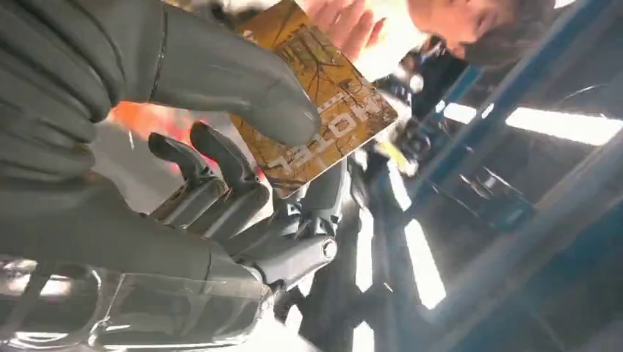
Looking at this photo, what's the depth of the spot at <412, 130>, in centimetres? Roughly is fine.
205
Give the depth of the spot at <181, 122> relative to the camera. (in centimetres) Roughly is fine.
51
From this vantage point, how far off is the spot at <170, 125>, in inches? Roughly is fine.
20
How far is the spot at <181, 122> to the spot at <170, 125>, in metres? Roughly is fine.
0.02
